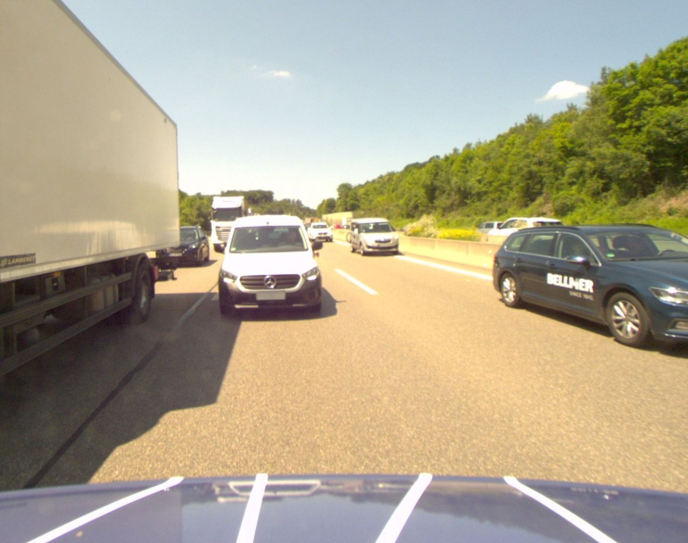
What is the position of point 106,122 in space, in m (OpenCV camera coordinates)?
(-3.12, -1.93, 5.73)

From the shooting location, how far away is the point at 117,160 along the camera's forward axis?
6.12 m

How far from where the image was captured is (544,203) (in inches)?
2723

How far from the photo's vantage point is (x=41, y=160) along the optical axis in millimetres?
4019

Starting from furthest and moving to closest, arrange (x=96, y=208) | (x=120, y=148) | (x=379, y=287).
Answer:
(x=379, y=287), (x=120, y=148), (x=96, y=208)

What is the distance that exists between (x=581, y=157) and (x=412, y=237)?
40930 millimetres

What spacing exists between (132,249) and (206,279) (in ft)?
27.2

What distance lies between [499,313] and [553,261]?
1.27m

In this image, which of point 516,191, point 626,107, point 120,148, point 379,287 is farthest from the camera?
point 516,191

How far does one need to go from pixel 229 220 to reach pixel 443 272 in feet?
78.2

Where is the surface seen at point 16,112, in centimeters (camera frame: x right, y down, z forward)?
(-277, -133, 357)

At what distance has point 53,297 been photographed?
4642mm

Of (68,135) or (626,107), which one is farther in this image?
(626,107)

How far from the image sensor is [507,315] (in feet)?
30.1

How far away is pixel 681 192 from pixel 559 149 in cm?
2068

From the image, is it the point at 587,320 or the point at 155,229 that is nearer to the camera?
the point at 587,320

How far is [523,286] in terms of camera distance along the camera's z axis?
839 centimetres

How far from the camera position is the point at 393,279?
1455 centimetres

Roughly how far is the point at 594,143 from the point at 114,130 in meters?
60.1

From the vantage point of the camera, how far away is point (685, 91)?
53.2 meters

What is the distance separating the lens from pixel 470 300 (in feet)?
35.1

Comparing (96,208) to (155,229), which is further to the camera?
(155,229)

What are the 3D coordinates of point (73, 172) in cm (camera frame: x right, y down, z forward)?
(-295, -106, 474)
